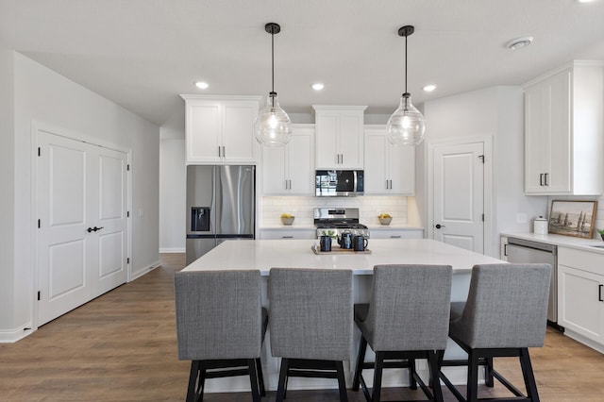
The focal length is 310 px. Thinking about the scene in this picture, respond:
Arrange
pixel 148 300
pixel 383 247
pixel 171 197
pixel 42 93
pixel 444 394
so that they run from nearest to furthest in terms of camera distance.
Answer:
pixel 444 394 < pixel 383 247 < pixel 42 93 < pixel 148 300 < pixel 171 197

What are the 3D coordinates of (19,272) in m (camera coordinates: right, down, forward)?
(-2.57, 0.65, 2.83)

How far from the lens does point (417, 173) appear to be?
4.52 metres

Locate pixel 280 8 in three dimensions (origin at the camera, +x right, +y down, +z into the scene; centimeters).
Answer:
(-15, -133, 214)

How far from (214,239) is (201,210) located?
0.39 meters

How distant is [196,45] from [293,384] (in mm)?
2753

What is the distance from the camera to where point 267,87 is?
12.1ft

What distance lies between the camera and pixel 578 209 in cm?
323

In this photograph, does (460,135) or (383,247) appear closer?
(383,247)

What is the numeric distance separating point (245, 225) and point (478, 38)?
10.0 ft

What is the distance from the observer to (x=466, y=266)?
1.77 m

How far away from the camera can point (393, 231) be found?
14.1ft

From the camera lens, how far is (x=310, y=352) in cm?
152

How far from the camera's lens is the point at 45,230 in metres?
3.10

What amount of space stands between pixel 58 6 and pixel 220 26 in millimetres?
1066

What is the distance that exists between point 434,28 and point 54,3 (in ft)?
8.87

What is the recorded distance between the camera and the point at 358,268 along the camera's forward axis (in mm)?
1707

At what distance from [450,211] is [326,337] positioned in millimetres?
3103

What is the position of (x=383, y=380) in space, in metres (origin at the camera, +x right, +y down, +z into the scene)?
(0.55, 1.21, 2.09)

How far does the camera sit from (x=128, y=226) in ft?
15.4

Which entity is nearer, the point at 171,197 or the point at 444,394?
the point at 444,394

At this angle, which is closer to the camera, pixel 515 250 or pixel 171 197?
pixel 515 250

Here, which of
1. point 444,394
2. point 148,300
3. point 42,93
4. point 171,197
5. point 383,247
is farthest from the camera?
point 171,197
